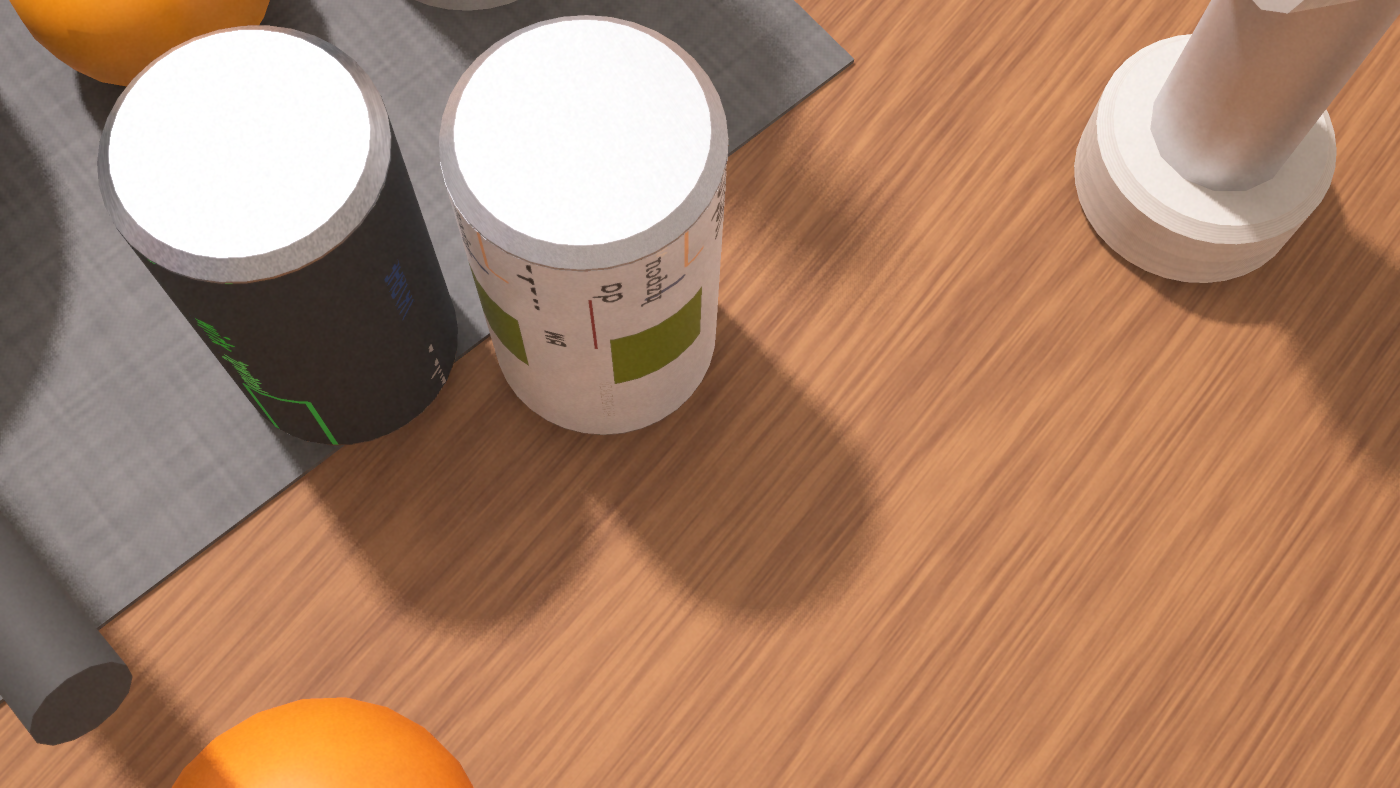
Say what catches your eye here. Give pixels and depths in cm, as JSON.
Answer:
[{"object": "can", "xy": [591, 216], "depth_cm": 33.4}]

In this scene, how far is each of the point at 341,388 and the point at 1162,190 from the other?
239 mm

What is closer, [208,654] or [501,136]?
[501,136]

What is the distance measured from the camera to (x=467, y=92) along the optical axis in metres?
0.345

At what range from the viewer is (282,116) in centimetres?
34.2

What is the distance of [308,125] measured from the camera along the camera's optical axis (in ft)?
1.119

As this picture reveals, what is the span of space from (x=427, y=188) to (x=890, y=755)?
0.221 m

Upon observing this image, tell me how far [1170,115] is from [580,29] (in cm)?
18.1

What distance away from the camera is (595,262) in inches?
13.14

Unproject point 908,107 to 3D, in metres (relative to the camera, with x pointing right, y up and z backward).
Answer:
(0.067, 0.092, -0.488)

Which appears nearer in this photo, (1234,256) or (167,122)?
(167,122)

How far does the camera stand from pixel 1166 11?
0.502 metres

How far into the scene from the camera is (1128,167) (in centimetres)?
44.2

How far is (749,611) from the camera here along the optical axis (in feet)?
1.411

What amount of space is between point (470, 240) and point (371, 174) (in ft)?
0.089

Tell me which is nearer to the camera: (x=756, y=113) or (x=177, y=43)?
(x=177, y=43)

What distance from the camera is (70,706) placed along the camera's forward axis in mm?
301

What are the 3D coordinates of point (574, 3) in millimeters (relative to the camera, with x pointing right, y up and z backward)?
(-41, 128, -497)
